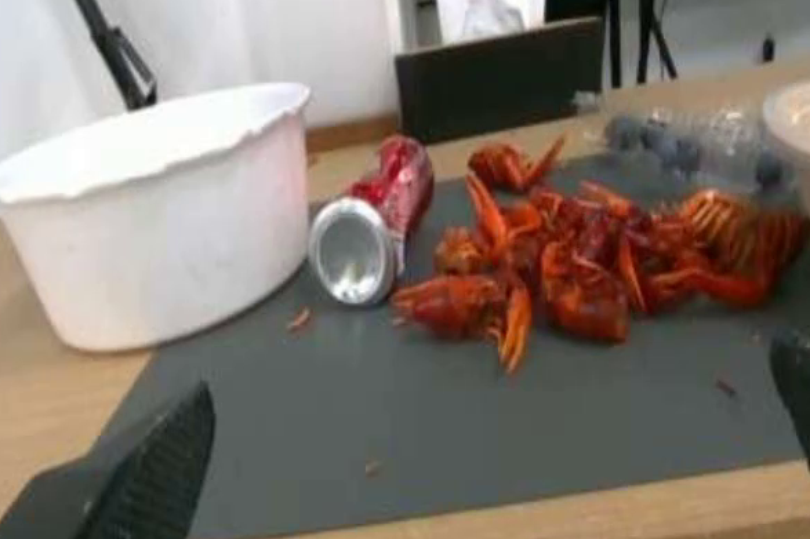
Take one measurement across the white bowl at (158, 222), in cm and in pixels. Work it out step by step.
Real size ≈ 18.5 cm
Endpoints: (23, 261), (305, 181)
Size in the image = √((305 - 23)² + (261 - 181)²) = 293 px
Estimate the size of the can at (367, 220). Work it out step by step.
Real size ≈ 12.9 cm
Endpoints: (336, 299), (401, 136)
Size in the image = √((401 - 336)² + (299 - 136)²) = 175 px
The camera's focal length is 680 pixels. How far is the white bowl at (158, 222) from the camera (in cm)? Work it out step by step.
Distance from the camera = focal length × real size / size in the image = 680 × 18.5 / 293 = 42.9 cm
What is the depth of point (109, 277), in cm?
41.1
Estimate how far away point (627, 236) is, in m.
0.39
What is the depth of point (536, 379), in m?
0.34
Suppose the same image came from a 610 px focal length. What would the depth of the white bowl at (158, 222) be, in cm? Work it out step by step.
Distance from the camera = focal length × real size / size in the image = 610 × 18.5 / 293 = 38.5 cm
